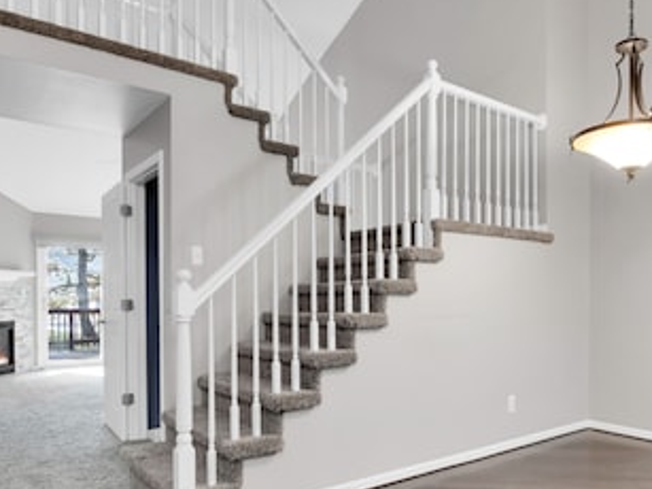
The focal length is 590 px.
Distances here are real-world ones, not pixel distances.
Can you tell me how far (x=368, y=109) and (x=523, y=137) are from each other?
178cm

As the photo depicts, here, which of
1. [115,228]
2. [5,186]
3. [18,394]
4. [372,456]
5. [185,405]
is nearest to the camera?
[185,405]

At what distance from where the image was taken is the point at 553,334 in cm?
411

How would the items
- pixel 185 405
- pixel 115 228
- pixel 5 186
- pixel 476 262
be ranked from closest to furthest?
1. pixel 185 405
2. pixel 476 262
3. pixel 115 228
4. pixel 5 186

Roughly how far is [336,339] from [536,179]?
6.74ft

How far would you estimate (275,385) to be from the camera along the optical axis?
2.98 m

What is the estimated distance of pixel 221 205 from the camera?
3.76 meters

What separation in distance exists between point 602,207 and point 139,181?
136 inches

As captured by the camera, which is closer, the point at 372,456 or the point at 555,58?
the point at 372,456

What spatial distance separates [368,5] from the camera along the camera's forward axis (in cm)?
582

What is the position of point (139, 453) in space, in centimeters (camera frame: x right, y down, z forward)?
(-117, 135, 382)

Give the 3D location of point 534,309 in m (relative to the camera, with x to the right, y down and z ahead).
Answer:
(1.51, 0.47, 4.02)

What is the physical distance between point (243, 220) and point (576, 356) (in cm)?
267

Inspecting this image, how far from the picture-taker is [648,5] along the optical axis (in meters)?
4.17

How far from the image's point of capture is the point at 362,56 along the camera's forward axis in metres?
5.84

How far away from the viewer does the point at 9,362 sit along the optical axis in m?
8.84

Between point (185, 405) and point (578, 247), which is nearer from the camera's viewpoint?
point (185, 405)

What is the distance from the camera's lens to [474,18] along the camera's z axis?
481cm

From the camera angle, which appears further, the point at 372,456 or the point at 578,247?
the point at 578,247

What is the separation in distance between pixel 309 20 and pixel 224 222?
10.3 ft

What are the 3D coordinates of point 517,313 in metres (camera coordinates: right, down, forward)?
(1.35, 0.49, 3.92)

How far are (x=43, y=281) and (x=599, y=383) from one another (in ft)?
26.8

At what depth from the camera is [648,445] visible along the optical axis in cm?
379
